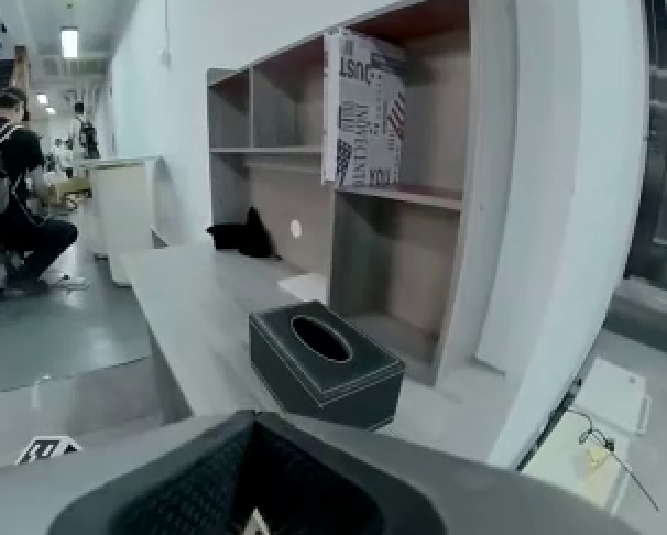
Prompt: How far do you reckon the spot at [450, 254] is from the spot at [436, 331]?
Options: 6in | 3in | 2in
Response: 6in

Prompt: How far do you reckon the spot at [509, 344] is from the spot at [443, 221]?
Options: 15in | 10in
Response: 10in

Prompt: How far do you reckon the spot at [152, 126] is from the spot at [199, 194]?
Options: 42in | 67in | 170in | 107in
Response: 42in

Prompt: Is the spot at [199, 194] more than 110in from where the picture was taken?
Options: Yes | No
Response: No

Prompt: So which is further, the spot at [450, 254] or the spot at [152, 126]?
Options: the spot at [152, 126] | the spot at [450, 254]
Response: the spot at [152, 126]

